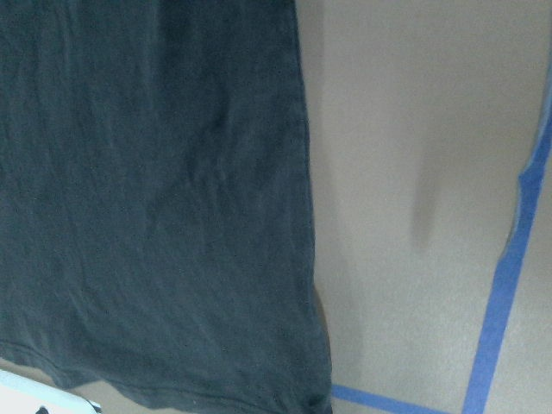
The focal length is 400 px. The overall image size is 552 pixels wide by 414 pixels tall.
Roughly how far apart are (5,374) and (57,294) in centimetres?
13.3

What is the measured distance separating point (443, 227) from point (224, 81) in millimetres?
122

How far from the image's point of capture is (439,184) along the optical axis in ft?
0.571

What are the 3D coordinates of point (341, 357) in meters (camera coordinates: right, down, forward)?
(0.036, 0.085, 0.224)

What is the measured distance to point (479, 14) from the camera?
149 mm

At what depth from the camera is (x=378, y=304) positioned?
0.671 ft

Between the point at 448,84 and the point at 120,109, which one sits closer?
the point at 448,84

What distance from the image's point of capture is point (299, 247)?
8.10 inches

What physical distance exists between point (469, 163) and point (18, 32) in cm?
24.4

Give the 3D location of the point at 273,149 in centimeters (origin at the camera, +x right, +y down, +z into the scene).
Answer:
(-0.2, -2.7, 19.3)

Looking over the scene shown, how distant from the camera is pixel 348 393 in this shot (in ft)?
0.755

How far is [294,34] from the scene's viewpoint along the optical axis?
17.3 cm

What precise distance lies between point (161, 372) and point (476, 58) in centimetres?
26.3

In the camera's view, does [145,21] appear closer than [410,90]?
No

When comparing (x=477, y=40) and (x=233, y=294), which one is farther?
(x=233, y=294)

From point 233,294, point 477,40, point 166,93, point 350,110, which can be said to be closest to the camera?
point 477,40

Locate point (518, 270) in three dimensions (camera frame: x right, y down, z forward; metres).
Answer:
(0.106, 0.028, 0.175)

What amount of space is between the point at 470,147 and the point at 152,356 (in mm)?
236

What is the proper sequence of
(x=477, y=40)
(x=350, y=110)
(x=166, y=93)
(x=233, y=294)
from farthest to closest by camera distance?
1. (x=233, y=294)
2. (x=166, y=93)
3. (x=350, y=110)
4. (x=477, y=40)

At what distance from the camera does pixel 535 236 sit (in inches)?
6.61

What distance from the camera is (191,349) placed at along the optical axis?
0.855 ft

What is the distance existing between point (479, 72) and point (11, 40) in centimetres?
24.2

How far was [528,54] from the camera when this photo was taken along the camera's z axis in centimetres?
14.7
